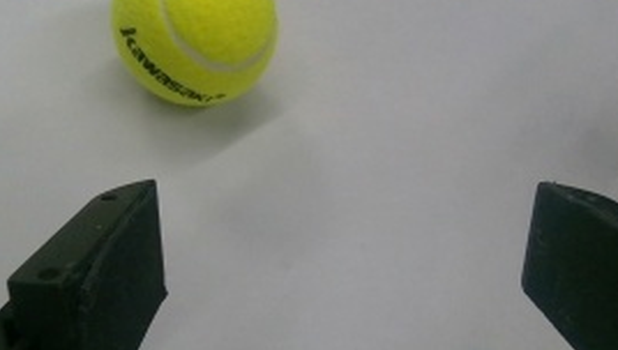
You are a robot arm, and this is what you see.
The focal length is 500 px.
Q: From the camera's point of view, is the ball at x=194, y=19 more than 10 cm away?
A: Yes
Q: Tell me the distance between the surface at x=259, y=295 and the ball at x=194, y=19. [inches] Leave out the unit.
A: 4.1
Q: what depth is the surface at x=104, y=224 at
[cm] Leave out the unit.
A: 7.9
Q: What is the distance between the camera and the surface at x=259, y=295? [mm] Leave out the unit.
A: 186
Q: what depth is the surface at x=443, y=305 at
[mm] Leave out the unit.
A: 207
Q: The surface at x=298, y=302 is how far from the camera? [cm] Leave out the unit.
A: 18.9
